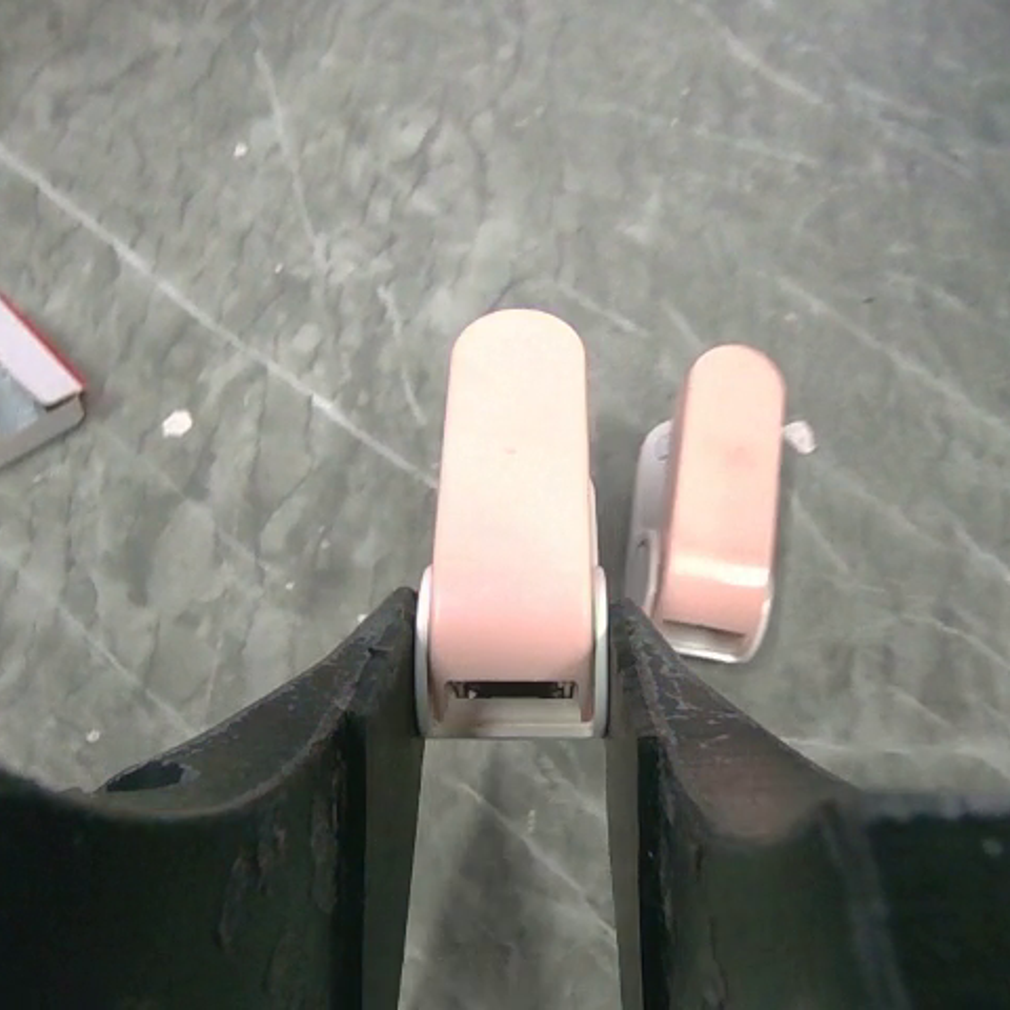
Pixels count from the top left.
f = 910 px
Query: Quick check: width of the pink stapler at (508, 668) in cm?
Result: 2.3 centimeters
